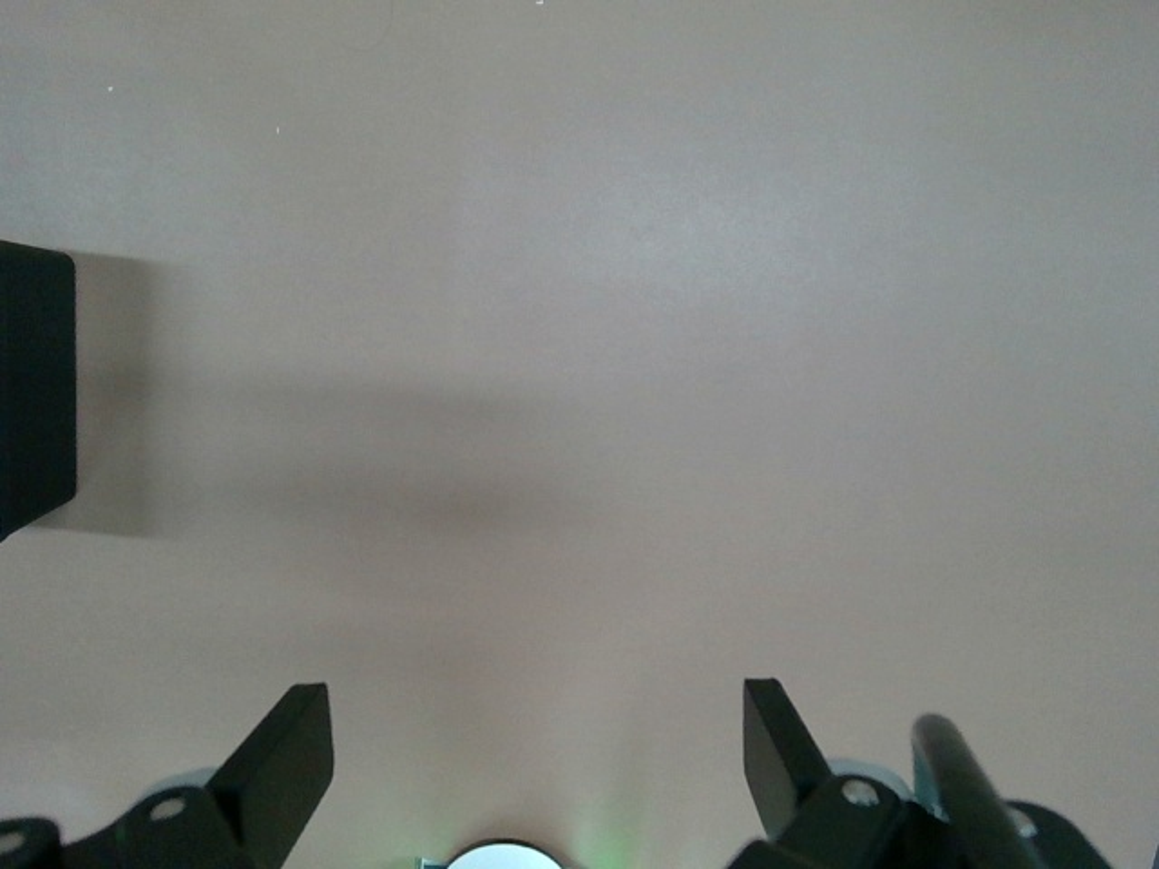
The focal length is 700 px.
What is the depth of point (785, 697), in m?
0.136
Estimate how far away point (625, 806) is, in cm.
71.7
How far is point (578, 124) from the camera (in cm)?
59.1
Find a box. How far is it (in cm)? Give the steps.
Position in the image: (33, 390)
Opposite edges: (38, 248), (38, 516)
Span in pixels = 516 − 248 = 268 px
Real span ≈ 22.3 cm
Depth = focal length × real span / span in pixels = 700 × 22.3 / 268 = 58.2 cm
